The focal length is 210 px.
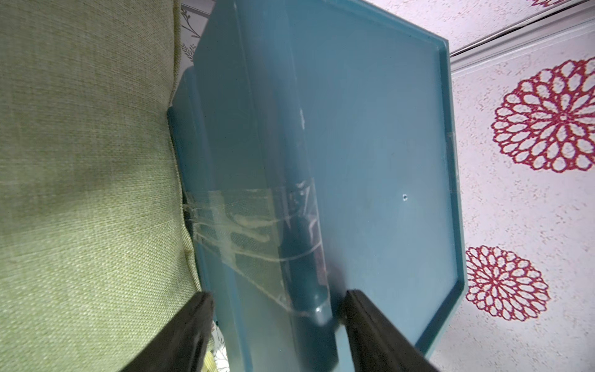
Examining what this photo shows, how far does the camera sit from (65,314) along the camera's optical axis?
112mm

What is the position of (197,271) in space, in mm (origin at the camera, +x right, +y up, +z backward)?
(-82, -79, -201)

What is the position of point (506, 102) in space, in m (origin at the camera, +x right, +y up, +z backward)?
(0.543, 0.185, -0.504)

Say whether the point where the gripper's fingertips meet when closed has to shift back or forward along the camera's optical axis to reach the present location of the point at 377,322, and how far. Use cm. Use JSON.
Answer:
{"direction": "back", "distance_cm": 2.2}

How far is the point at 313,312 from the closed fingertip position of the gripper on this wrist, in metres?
0.03

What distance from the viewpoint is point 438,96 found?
160 mm

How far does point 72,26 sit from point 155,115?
6.1 cm

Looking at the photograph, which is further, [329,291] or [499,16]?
[499,16]

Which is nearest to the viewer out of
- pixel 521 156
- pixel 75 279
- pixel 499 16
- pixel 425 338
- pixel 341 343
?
pixel 341 343

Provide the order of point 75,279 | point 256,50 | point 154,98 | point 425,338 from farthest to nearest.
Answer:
point 154,98 > point 425,338 > point 75,279 > point 256,50

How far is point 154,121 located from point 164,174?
3.9 cm

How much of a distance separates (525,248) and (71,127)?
802 millimetres

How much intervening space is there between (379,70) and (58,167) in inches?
7.04

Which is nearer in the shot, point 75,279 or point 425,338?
point 75,279

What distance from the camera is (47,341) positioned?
0.354ft

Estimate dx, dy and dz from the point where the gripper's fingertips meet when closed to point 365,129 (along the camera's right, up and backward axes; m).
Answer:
(0.042, 0.077, -0.011)

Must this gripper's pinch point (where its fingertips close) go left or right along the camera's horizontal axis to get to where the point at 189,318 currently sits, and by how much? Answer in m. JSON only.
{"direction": "left", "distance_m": 0.035}

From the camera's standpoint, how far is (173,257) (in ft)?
0.58

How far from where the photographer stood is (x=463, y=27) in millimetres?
429

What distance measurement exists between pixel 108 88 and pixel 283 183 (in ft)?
0.46

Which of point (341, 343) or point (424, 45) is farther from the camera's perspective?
point (424, 45)

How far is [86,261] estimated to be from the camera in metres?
0.12

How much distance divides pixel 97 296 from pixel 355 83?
0.18 m

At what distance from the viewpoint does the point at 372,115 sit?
11.0cm

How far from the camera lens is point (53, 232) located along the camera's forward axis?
0.11 metres

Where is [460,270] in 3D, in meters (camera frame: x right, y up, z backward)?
(0.153, -0.070, -0.179)

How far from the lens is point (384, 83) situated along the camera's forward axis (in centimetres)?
11.7
